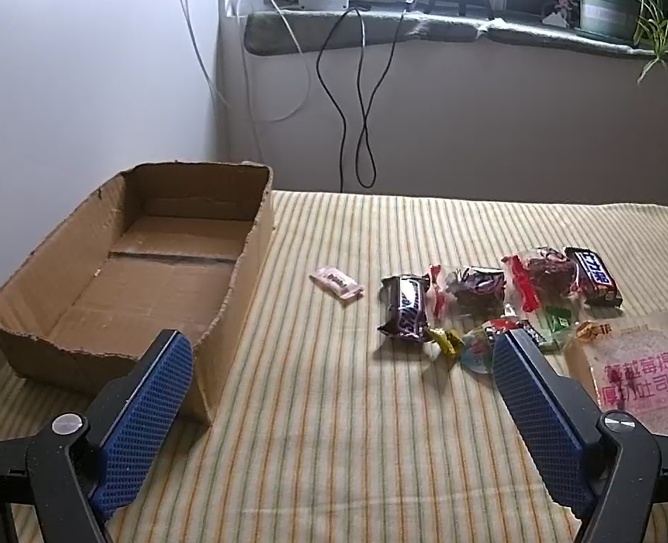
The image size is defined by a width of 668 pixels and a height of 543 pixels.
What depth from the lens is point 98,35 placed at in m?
0.344

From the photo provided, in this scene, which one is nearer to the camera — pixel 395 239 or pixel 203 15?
pixel 395 239

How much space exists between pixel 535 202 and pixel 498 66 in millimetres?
287

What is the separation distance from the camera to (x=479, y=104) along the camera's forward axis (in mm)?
703

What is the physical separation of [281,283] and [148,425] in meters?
0.280

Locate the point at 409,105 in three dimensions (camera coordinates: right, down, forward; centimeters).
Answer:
(13.4, -29.2, 71.6)

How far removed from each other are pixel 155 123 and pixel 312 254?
30.2 cm

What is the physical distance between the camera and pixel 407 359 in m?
0.294

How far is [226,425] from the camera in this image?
0.247 meters

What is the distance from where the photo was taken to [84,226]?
1.122ft

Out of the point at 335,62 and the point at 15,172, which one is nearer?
the point at 15,172

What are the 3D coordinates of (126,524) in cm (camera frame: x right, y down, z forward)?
(-11.1, 14.1, 18.6)

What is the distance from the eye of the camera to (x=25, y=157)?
0.281 meters

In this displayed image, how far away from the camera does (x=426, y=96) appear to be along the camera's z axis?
705 mm

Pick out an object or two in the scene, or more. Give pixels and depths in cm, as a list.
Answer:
- small pink packet [336,283]: 35.9 cm
- bagged bread loaf [650,374]: 22.5 cm
- empty open cardboard box [153,269]: 36.3 cm
- potted plant [612,3]: 59.3 cm

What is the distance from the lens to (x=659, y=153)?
71.5 centimetres

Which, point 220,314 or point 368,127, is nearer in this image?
point 220,314

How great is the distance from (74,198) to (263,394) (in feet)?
0.882
